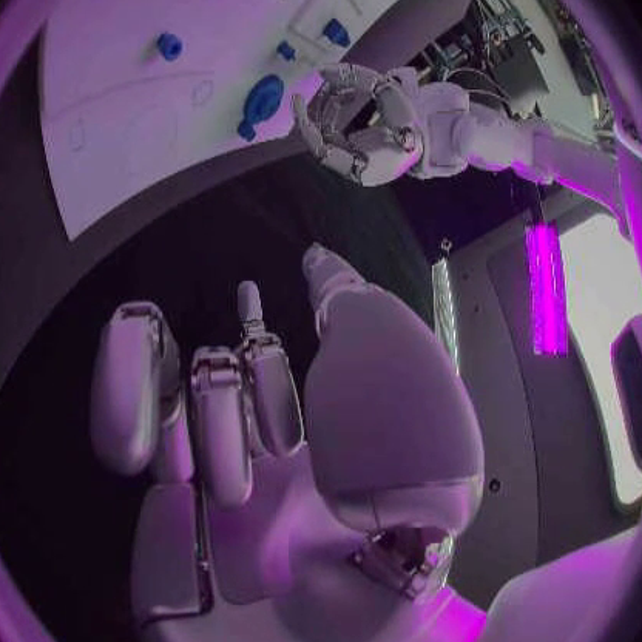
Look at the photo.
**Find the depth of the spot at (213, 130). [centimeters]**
18.5

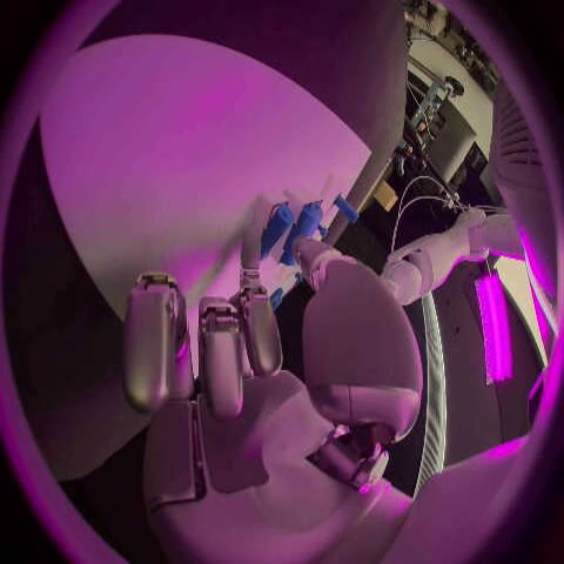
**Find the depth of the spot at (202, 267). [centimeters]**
10.8

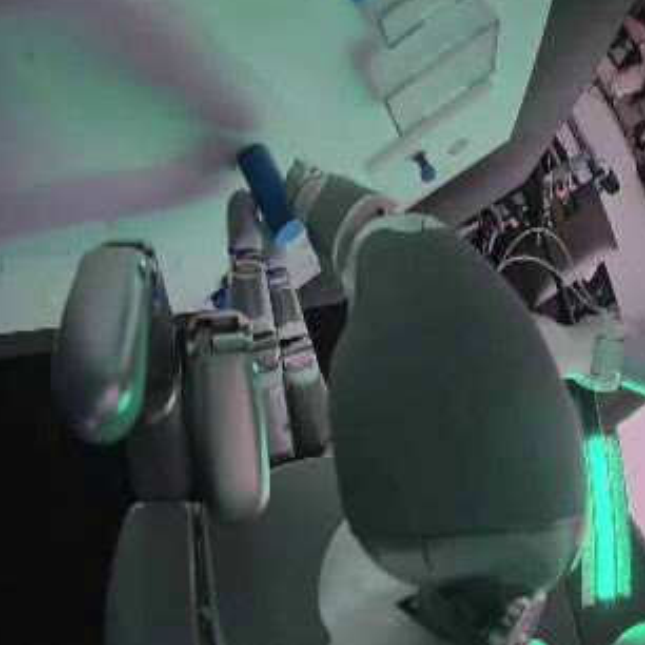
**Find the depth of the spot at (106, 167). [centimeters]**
9.4

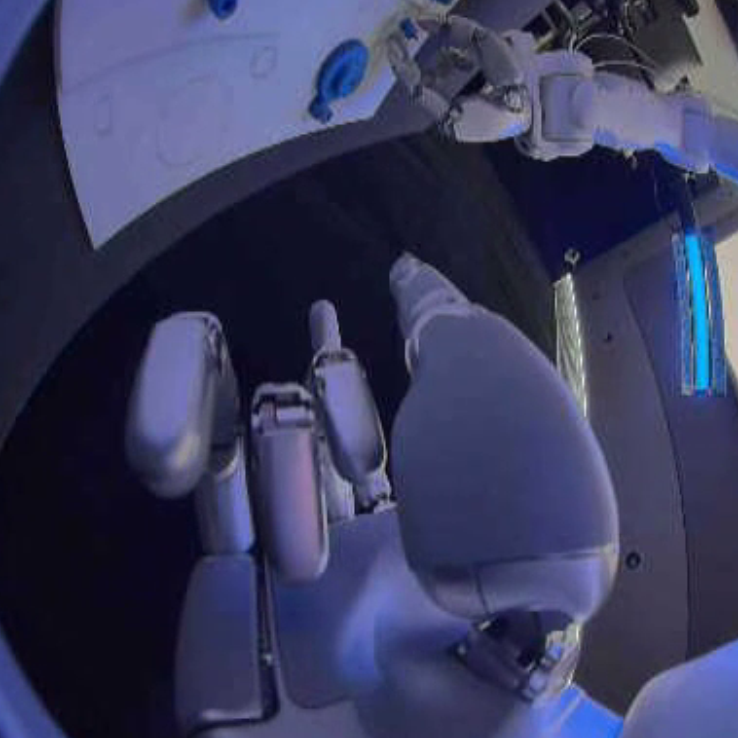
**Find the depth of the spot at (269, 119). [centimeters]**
19.5

